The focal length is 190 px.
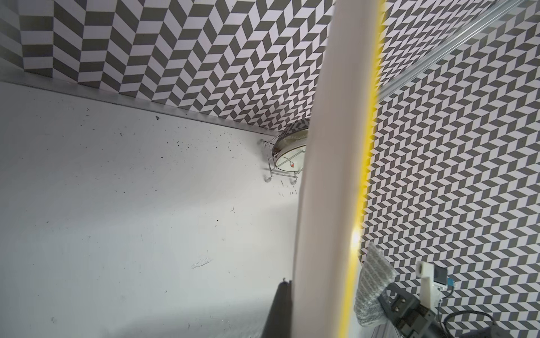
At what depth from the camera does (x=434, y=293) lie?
355mm

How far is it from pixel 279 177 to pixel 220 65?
33.5 cm

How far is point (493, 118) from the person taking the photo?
0.528 metres

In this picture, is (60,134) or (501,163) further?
(501,163)

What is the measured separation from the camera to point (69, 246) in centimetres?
23.3

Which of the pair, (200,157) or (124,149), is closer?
(124,149)

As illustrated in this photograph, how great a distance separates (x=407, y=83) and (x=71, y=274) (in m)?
0.877

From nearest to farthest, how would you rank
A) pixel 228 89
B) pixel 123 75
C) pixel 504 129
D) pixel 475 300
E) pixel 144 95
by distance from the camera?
pixel 123 75
pixel 144 95
pixel 228 89
pixel 504 129
pixel 475 300

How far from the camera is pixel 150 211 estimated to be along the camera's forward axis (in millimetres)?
310

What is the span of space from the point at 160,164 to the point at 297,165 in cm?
33.2

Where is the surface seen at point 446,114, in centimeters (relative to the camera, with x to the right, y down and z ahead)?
(49.5, -19.5, 58.5)

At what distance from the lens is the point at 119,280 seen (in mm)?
252

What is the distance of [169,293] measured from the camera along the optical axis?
0.286 meters

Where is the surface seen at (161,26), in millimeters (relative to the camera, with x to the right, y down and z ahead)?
(-177, -206, 269)

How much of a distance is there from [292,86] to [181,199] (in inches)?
14.15

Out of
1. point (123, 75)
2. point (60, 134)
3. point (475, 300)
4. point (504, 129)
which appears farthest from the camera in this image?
point (475, 300)

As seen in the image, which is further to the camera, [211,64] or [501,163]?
[501,163]

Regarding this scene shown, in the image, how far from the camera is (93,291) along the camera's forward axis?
0.232 metres

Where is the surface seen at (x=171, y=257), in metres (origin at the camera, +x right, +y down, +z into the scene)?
(-0.185, 0.116, 0.305)

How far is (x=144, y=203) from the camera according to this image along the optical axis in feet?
1.007

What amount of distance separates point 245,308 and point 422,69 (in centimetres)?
79.3

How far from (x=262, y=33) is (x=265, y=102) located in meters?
0.173

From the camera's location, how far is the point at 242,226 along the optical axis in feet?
1.410
